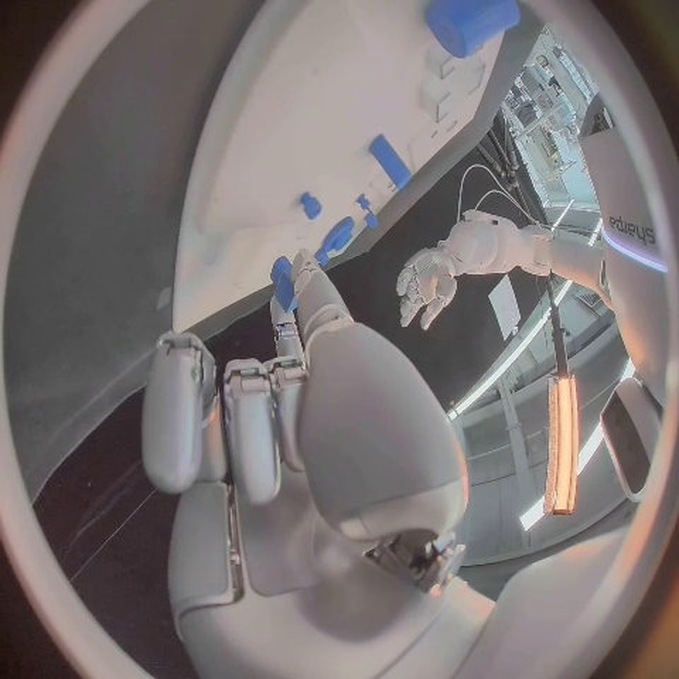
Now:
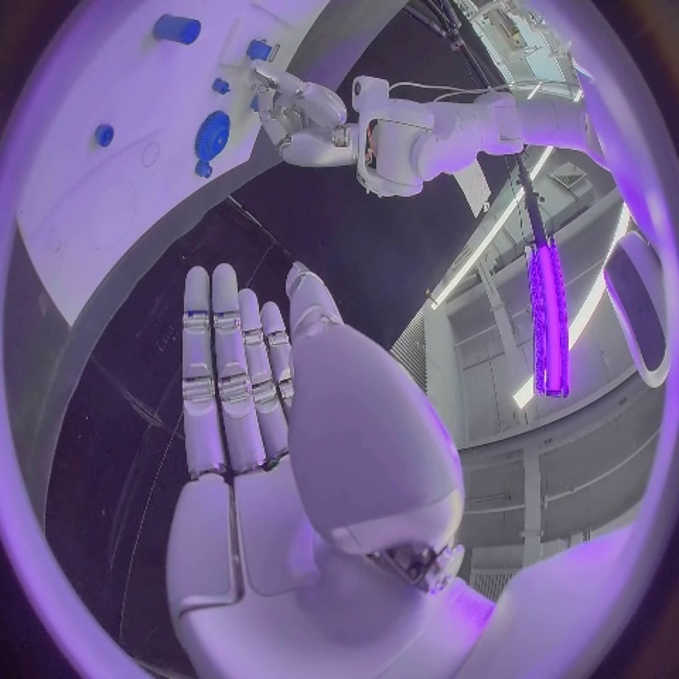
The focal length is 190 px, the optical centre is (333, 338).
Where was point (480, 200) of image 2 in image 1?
[510, 323]
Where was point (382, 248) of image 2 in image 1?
[417, 355]
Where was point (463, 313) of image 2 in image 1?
[478, 428]
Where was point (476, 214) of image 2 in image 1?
[505, 337]
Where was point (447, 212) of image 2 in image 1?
[480, 333]
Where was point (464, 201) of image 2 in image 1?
[496, 324]
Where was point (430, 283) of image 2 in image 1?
[456, 396]
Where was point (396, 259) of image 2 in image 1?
[428, 368]
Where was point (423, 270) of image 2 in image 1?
[450, 384]
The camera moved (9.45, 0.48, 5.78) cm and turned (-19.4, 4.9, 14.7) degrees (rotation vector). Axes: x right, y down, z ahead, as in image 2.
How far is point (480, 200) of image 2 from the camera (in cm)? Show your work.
Same point in image 1: (510, 323)
Lens distortion: too large to triangulate
Depth ≈ 85.7 cm
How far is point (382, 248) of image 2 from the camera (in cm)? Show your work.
Same point in image 1: (417, 355)
Lens distortion: too large to triangulate
Depth ≈ 97.4 cm
